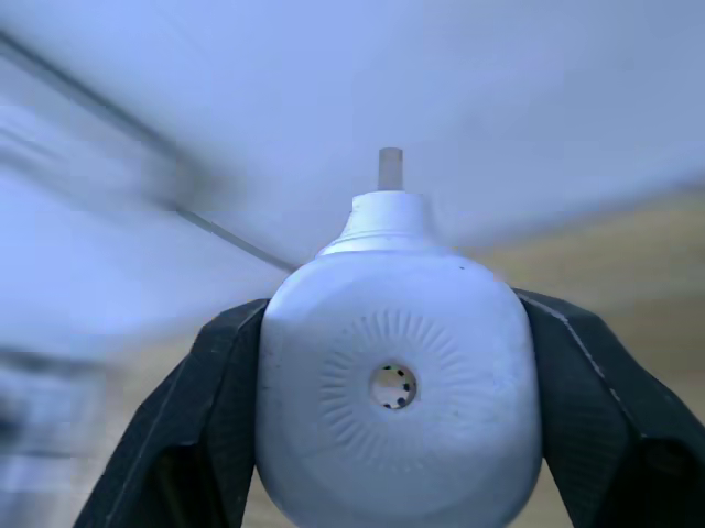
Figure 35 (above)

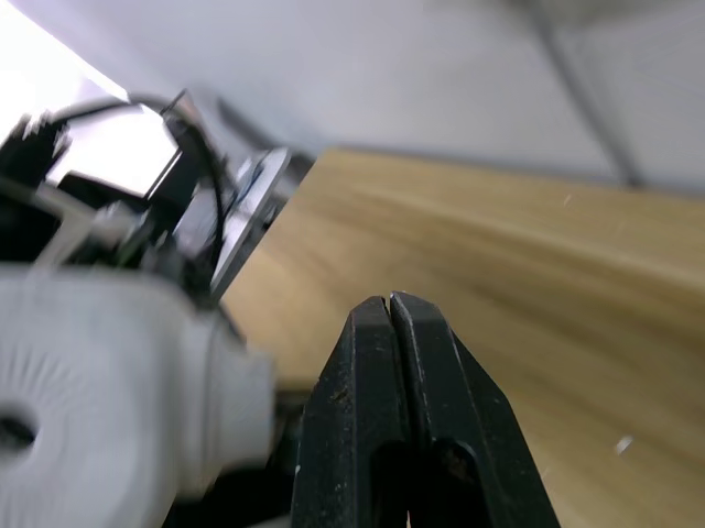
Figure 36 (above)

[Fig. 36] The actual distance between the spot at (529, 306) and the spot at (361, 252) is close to 21 centimetres.
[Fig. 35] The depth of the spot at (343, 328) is 8 centimetres.
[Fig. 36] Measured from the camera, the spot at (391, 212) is 47 centimetres away.
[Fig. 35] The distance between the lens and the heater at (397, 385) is 8 centimetres.
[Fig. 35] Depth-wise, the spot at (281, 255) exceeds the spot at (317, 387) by 30 centimetres.
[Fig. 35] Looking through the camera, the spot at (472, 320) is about 8 centimetres away.
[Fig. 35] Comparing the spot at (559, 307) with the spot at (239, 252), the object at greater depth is the spot at (239, 252).
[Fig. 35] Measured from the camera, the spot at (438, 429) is 8 centimetres away.
